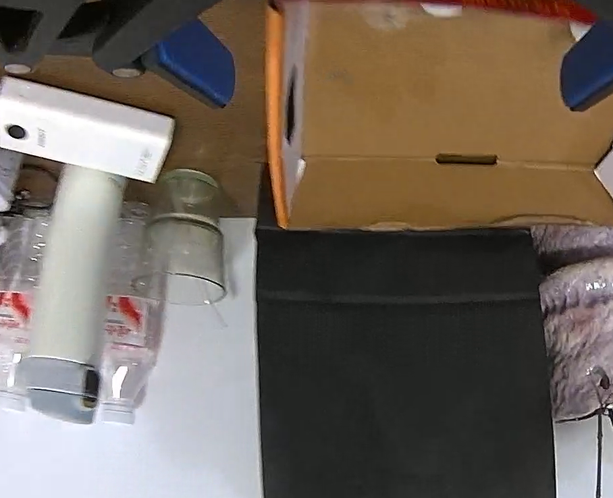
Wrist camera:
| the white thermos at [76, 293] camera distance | 37.7 cm |
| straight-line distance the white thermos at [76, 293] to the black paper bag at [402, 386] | 27.7 cm |
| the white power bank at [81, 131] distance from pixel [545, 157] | 41.0 cm |
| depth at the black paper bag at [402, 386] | 39.9 cm |
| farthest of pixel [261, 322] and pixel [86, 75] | Pixel [261, 322] |
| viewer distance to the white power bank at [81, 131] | 35.9 cm |
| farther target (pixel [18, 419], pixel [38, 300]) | Pixel [18, 419] |
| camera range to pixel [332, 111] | 38.4 cm |
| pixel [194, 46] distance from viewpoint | 11.1 cm |
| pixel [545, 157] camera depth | 43.2 cm |
